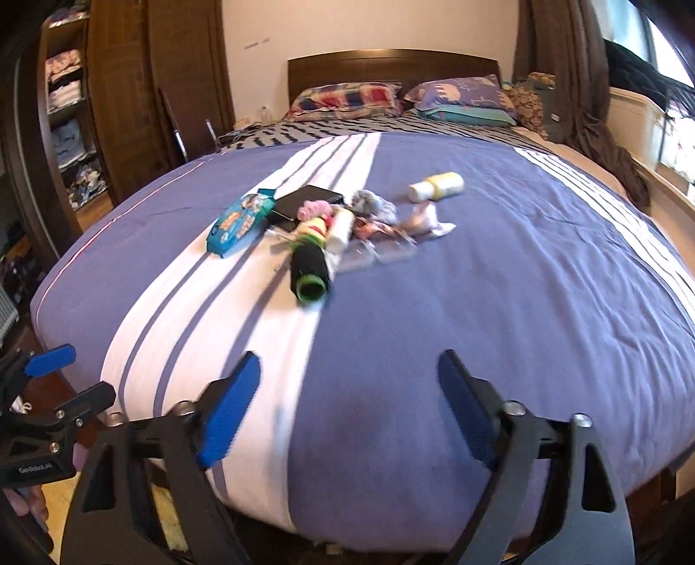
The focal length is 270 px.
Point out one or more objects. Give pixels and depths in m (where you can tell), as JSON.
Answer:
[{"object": "wardrobe", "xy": [130, 87]}, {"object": "dark headboard", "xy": [391, 65], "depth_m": 1.278}, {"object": "crumpled wrappers", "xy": [428, 220], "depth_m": 0.225}]

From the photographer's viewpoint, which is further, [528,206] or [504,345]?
[528,206]

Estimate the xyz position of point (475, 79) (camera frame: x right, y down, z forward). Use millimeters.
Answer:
(765, -1228, 1098)

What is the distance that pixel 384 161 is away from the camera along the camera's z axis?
0.469 metres

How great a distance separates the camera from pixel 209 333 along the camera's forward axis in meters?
0.171

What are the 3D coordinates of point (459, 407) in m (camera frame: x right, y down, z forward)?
(0.040, 0.044, 0.083)

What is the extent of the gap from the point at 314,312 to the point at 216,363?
0.073m

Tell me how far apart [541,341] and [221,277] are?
0.841ft

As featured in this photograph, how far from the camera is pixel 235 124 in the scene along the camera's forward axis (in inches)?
67.26

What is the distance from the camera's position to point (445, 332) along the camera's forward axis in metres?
0.154

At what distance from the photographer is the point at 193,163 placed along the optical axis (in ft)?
2.465

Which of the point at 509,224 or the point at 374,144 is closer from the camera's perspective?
the point at 509,224

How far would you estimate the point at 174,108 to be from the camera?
1109mm

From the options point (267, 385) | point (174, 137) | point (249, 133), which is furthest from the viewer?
point (249, 133)

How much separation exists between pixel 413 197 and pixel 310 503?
31.6 centimetres

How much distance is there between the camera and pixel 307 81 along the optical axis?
1.427 m

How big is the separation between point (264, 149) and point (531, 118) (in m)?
1.402

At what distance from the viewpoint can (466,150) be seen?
0.561 metres
